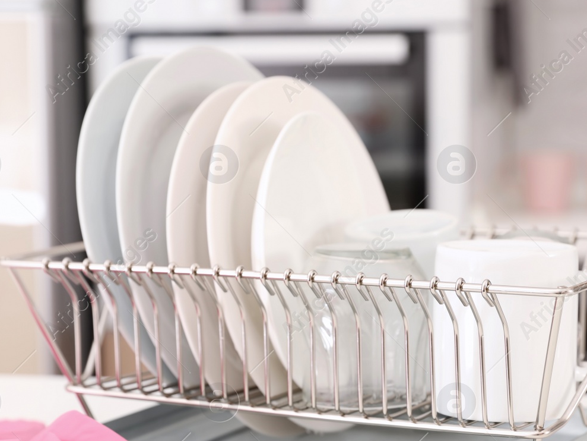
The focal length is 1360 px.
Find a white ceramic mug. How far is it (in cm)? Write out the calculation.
Pixel: (520, 323)
Edge pixels: (491, 420), (533, 239)
Size in the image = sqrt((533 - 491)**2 + (420 - 239)**2) = 186 px
Real size ~ 11.6 cm
Depth = focal length * real size / size in the image = 1360 * 11.6 / 186 = 84.8 cm
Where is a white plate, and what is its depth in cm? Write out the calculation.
Pixel: (198, 250)
Edge pixels: (203, 99), (246, 424)
Size in the image = sqrt((246 - 203)**2 + (424 - 99)**2) = 328 px
Real size ~ 23.4 cm
Depth = focal length * real size / size in the image = 1360 * 23.4 / 328 = 97.0 cm
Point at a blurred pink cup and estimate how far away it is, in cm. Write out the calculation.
Pixel: (547, 180)
Edge pixels: (547, 151), (547, 212)
Size in the image = 212 - 151 = 61 px
Real size ~ 11.1 cm
Depth = focal length * real size / size in the image = 1360 * 11.1 / 61 = 247.5 cm
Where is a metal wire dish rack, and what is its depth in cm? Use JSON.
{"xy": [414, 415], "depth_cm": 94.0}
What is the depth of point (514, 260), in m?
0.838
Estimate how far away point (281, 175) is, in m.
0.965
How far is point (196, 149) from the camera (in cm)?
96.2
